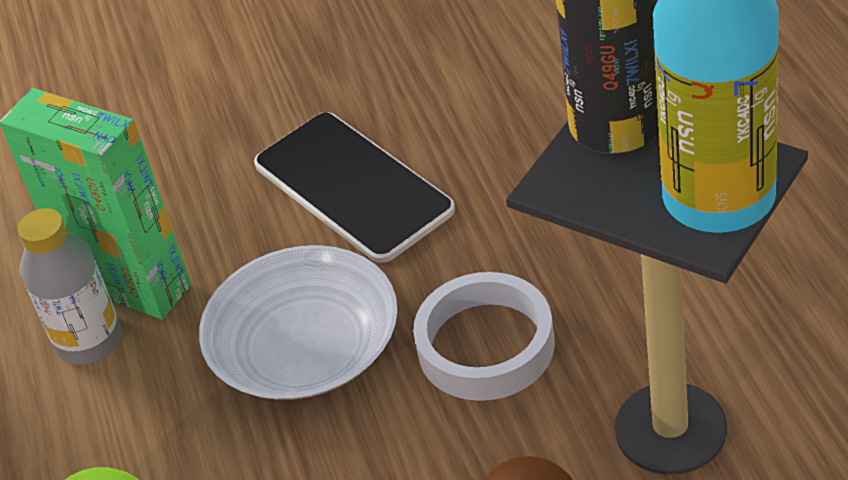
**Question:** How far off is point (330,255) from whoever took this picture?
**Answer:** about 123.9 cm

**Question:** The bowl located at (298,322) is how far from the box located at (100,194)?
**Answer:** about 16.7 cm

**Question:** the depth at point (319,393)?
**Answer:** about 115.2 cm

